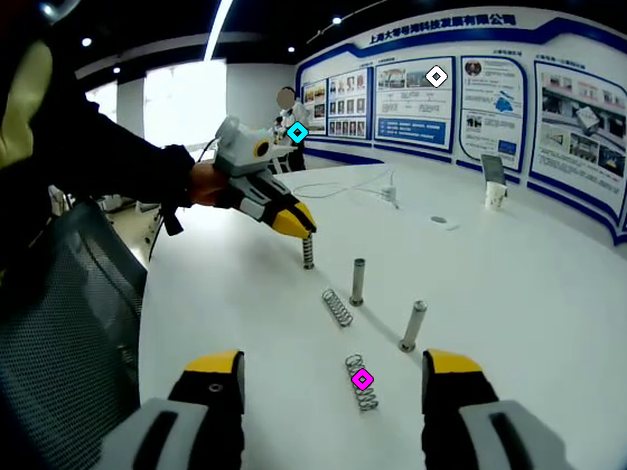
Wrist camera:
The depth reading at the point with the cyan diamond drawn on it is 254.8 centimetres.
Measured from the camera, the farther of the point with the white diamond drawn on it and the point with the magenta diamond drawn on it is the point with the white diamond drawn on it.
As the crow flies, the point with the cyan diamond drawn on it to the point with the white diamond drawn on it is 166.5 centimetres.
